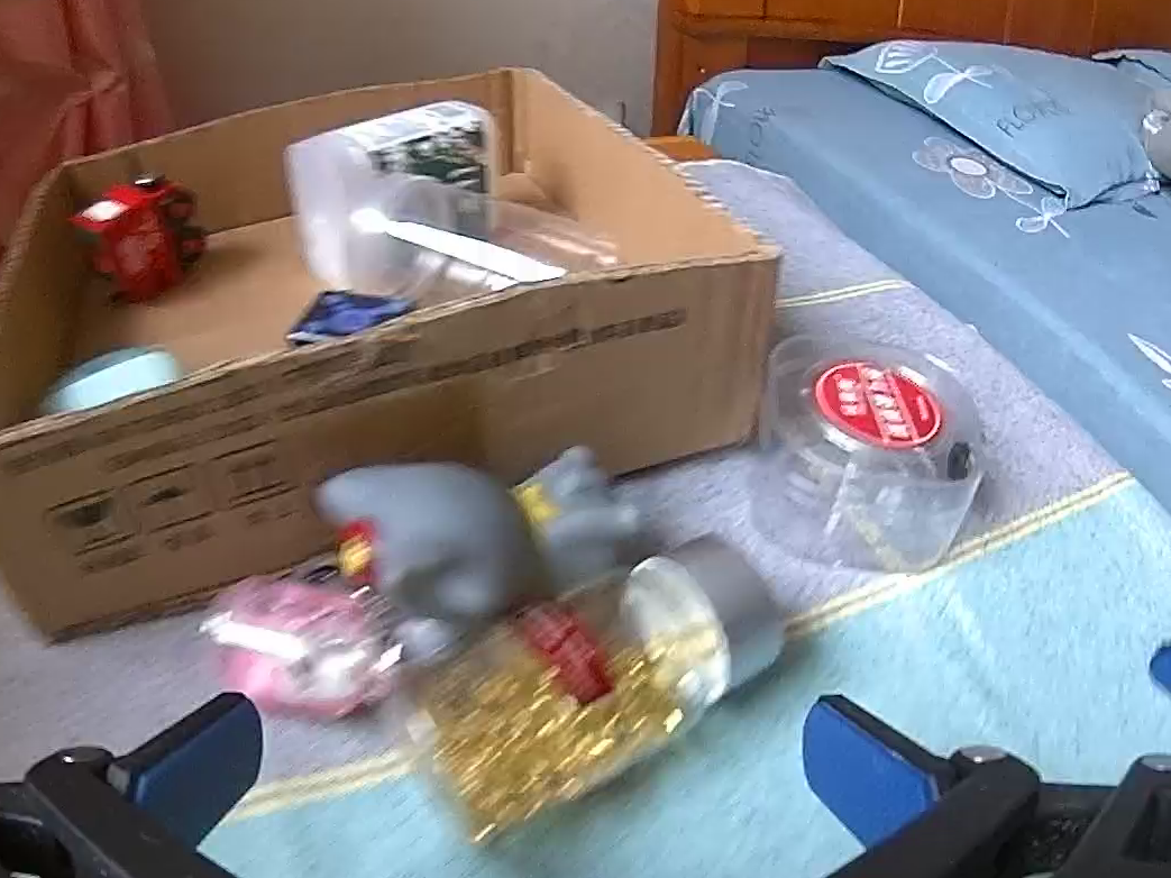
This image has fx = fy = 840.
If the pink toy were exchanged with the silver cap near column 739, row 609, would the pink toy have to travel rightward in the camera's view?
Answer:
yes
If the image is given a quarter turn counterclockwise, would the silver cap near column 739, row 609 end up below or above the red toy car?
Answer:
above
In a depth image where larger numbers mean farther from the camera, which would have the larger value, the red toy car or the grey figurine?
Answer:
the red toy car
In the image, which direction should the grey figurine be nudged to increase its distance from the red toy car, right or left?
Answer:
right
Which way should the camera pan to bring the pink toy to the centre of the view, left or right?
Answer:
left
